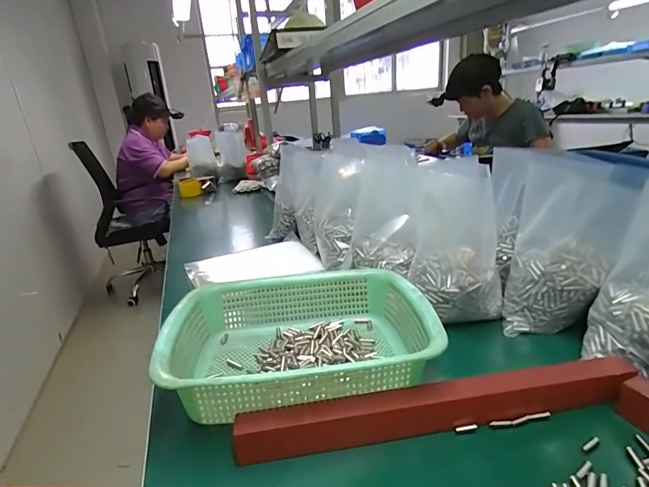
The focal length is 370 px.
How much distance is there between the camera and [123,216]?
2.265m

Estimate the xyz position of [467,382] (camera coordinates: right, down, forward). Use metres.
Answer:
(0.143, 0.138, 0.373)

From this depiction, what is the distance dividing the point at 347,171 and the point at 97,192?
1.940 m

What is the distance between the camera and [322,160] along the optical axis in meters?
0.793

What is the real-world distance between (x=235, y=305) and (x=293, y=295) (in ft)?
0.551

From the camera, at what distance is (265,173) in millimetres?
1623

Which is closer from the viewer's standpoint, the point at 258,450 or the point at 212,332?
the point at 258,450

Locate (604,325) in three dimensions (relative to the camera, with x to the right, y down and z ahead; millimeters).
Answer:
(316, 93, 422)

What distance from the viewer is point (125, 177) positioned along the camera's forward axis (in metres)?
2.102

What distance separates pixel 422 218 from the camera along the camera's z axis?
557 millimetres

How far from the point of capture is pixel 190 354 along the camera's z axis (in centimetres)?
43.4

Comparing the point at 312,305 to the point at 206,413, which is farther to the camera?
the point at 312,305

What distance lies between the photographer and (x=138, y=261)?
2.382 metres

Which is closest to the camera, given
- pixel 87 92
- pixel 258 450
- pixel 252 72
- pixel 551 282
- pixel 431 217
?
pixel 258 450

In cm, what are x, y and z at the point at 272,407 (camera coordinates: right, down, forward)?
(-4.9, 15.7, 35.7)

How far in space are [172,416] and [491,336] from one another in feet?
1.339

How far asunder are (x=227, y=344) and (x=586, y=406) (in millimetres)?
418

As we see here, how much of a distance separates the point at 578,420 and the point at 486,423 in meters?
0.089

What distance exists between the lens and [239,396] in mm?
350

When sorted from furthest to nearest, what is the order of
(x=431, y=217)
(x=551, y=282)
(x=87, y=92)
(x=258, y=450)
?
(x=87, y=92)
(x=431, y=217)
(x=551, y=282)
(x=258, y=450)

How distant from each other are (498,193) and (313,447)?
0.466 m

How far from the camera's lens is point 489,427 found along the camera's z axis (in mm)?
364

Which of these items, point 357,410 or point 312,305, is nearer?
point 357,410
